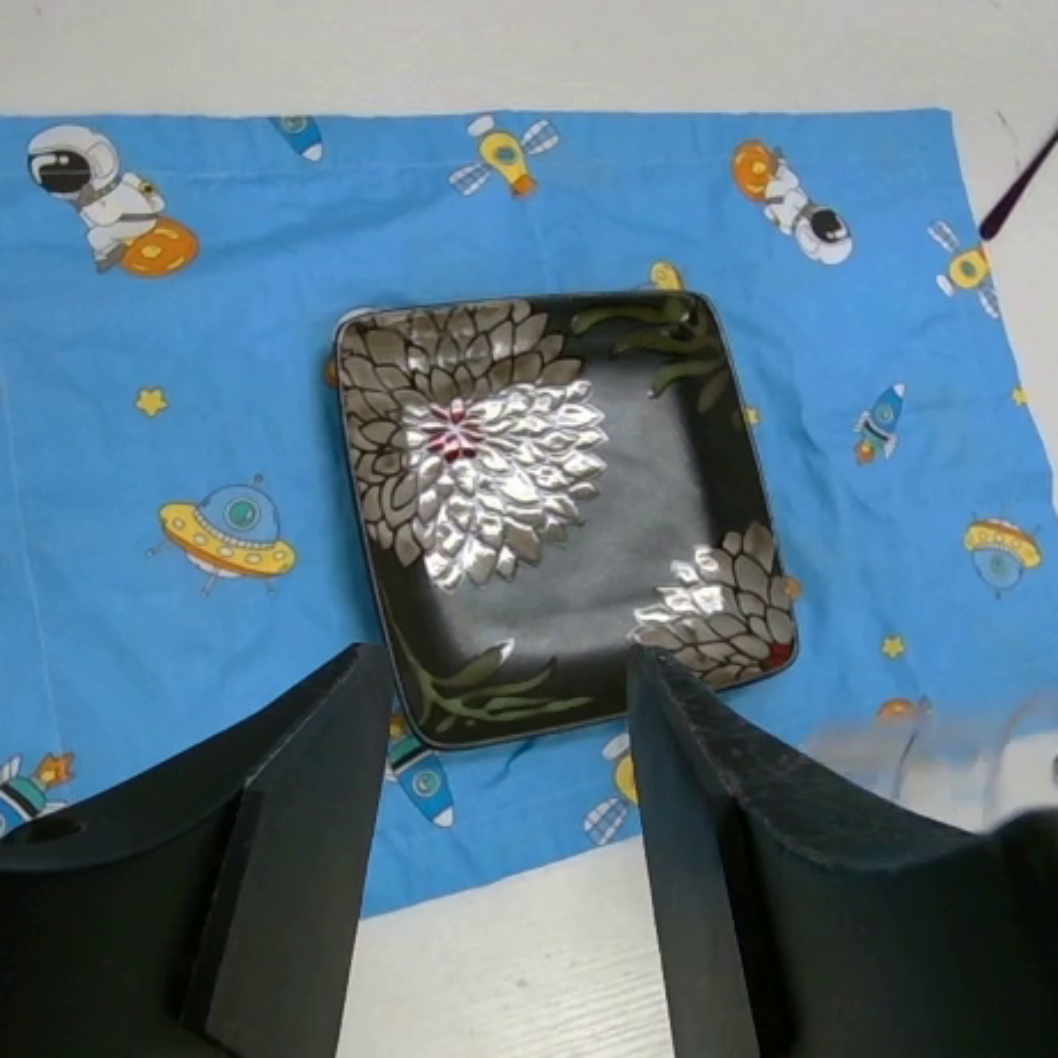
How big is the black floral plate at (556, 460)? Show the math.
Actual size ≈ 19.4 cm
Edges: (519, 301), (612, 717)
Size in pixels = √((612 − 519)² + (717 − 301)²) = 426 px
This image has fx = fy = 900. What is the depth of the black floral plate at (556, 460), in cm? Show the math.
Distance from the camera = focal length × actual size / size in pixels = 900 × 19.4 / 426 = 41.0 cm
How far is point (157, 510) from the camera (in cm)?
36.9
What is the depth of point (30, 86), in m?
0.38
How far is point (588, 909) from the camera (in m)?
0.40
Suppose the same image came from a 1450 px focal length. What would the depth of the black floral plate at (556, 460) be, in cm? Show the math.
Distance from the camera = focal length × actual size / size in pixels = 1450 × 19.4 / 426 = 66.0 cm
